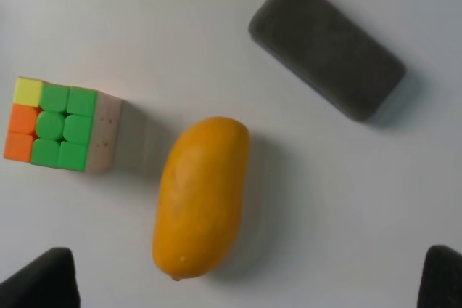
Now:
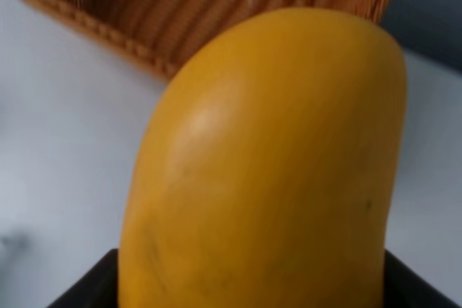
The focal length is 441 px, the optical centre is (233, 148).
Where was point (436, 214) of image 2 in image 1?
out of view
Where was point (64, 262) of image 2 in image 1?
[26, 41]
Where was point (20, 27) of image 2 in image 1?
out of view
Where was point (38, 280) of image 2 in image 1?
[1, 59]
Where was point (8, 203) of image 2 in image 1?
out of view
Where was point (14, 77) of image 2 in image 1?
out of view
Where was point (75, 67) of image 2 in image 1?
out of view
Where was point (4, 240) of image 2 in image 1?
out of view
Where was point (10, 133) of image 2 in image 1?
out of view
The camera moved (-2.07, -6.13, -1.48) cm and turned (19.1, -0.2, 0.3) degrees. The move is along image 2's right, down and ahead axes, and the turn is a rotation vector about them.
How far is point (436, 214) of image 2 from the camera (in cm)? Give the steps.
Match in image 1: out of view, so can't triangulate
Depth ≈ 40.6 cm
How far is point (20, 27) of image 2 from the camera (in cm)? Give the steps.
Match in image 1: out of view, so can't triangulate
Depth ≈ 44.0 cm
